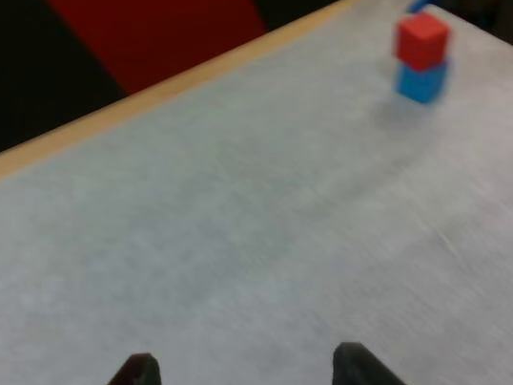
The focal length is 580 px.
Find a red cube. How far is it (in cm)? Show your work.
Position in the image: (422, 37)
Endpoints: (419, 70), (425, 12)
Size in pixels = √((425 − 419)² + (70 − 12)²) = 58 px
Real size ≈ 5.9 cm
Distance = focal length × real size / size in pixels = 580 × 5.9 / 58 = 59.0 cm
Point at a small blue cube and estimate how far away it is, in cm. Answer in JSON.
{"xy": [420, 85], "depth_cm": 61.6}
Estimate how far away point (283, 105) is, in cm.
64.4
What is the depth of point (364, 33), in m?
0.72
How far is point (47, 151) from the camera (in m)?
0.62
